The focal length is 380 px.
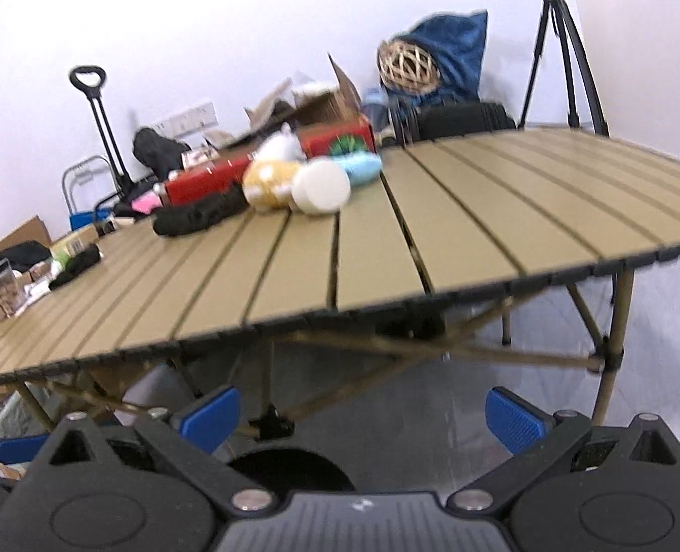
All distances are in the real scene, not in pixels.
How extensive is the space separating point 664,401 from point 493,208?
0.652m

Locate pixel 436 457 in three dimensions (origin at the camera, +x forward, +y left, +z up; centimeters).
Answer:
(62.8, -17.7, -33.8)

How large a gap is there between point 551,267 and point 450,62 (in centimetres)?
95.6

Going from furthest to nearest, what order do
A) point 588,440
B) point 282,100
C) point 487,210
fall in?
point 282,100 > point 487,210 > point 588,440

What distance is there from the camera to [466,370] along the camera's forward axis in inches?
31.71

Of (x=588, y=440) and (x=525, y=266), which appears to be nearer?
(x=588, y=440)

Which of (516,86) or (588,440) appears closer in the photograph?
(588,440)

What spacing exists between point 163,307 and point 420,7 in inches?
49.21

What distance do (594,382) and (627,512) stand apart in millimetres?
806

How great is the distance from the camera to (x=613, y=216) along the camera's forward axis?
0.244 meters

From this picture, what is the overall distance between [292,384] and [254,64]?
103.6 cm

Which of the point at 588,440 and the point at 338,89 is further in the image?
the point at 338,89

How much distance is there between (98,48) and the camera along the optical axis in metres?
1.038

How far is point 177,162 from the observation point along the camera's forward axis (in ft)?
3.703

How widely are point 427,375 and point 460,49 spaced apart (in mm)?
902

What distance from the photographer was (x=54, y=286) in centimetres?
50.3

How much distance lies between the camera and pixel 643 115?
110.2 cm

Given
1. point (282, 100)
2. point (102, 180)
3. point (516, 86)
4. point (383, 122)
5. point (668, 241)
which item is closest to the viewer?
point (668, 241)

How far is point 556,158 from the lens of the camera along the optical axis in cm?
42.2

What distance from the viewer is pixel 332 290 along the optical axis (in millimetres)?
251

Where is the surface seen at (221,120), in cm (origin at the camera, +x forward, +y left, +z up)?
(120.6, 42.3, 55.3)

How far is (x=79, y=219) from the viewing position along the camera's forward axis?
1.210 meters

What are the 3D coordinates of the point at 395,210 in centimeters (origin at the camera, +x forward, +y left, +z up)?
(37.0, -5.5, 6.6)
